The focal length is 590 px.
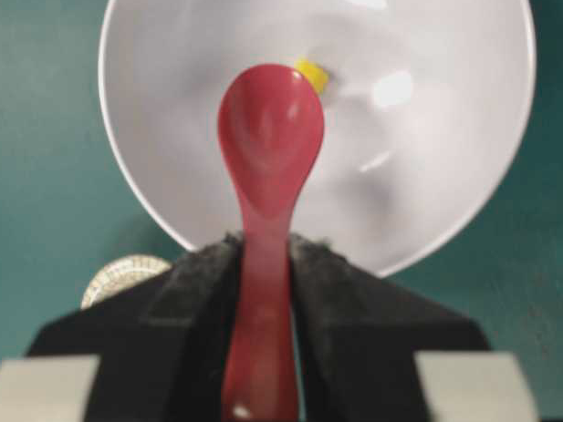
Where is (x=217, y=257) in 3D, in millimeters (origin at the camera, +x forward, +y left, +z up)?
(120, 13, -9)

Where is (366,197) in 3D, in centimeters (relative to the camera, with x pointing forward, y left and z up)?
(23.8, -3.4, 0.5)

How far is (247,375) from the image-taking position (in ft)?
0.38

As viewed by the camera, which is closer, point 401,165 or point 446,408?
point 446,408

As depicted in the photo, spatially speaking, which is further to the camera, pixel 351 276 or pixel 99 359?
pixel 351 276

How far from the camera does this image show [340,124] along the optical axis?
251mm

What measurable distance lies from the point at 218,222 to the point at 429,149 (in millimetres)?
86

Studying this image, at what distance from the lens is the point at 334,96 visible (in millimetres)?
252

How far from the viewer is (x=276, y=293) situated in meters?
0.13

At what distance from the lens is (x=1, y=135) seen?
289mm

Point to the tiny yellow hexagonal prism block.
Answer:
(313, 75)

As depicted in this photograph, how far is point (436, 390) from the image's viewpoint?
0.259 ft

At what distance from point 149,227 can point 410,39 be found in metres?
0.14

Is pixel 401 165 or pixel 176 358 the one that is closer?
pixel 176 358

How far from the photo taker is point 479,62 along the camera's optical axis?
0.22 meters

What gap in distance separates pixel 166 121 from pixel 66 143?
3.14 inches

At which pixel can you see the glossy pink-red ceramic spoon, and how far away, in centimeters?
(268, 132), 16.2 centimeters

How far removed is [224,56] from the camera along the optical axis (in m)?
0.25

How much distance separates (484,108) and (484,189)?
0.03 metres
